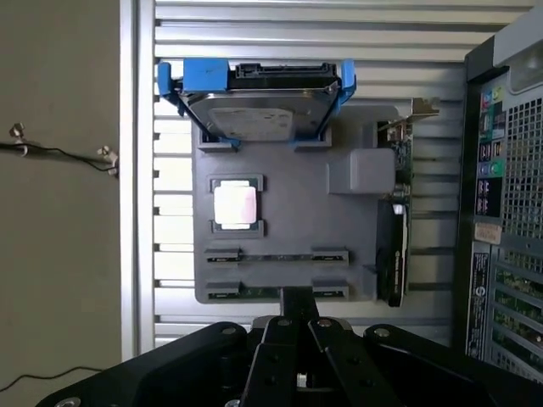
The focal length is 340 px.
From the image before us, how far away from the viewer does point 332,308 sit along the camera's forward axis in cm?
36.2

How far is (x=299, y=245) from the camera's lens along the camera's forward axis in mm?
353

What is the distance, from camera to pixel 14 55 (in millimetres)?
1235

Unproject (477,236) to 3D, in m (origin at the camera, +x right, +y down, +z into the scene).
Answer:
(0.209, 0.030, 0.335)

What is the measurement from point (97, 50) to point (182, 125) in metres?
1.129

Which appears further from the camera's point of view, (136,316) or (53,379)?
(53,379)

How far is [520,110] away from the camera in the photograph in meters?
0.282

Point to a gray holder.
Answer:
(288, 213)

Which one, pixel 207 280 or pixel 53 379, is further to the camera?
pixel 53 379

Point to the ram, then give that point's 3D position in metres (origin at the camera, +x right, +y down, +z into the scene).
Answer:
[255,293], at (-0.015, 0.088, 0.342)

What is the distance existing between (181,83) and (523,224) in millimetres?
288

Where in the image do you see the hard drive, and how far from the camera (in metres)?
(255, 119), 0.253 metres

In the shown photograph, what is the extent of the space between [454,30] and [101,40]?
126.6 cm

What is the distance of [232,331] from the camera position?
0.338ft

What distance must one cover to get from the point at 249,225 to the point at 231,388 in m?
0.242

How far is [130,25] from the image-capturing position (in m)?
0.350

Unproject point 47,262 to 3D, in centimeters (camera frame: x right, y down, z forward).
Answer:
(-84.9, 20.9, 125.4)

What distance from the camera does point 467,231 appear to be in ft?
1.128

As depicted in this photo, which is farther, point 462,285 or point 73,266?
point 73,266

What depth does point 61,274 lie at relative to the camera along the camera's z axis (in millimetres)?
1253
